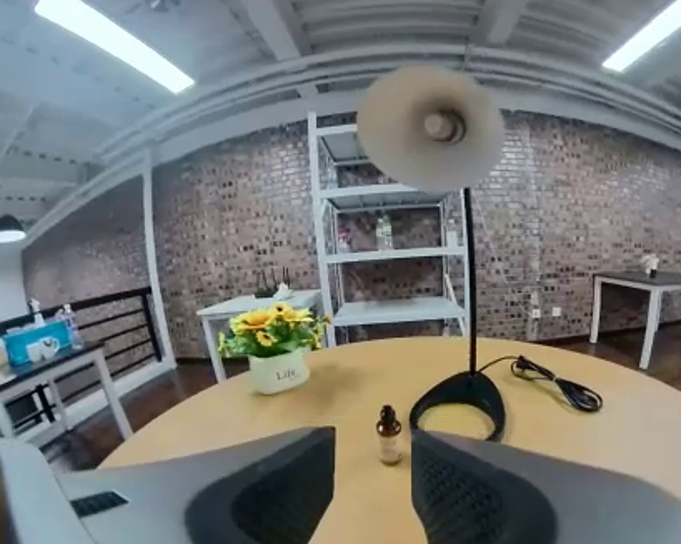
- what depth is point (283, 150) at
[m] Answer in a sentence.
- The estimated depth of point (283, 150) from the camera is 2.40 m.
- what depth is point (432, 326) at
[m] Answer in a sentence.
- The estimated depth of point (432, 326) from the camera is 2.20 m.
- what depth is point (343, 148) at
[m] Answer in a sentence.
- The estimated depth of point (343, 148) from the camera is 1.95 m.
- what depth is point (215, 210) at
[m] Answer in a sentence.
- The estimated depth of point (215, 210) from the camera is 2.58 m.
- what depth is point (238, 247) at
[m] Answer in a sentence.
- The estimated depth of point (238, 247) from the camera is 2.55 m.
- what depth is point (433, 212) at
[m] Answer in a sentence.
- The estimated depth of point (433, 212) from the camera is 2.13 m.
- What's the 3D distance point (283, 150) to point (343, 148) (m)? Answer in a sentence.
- Going straight from point (283, 150) to point (343, 148) covers 0.76 m.
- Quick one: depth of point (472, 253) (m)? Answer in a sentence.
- The range from the camera to point (472, 253) is 0.38 m.
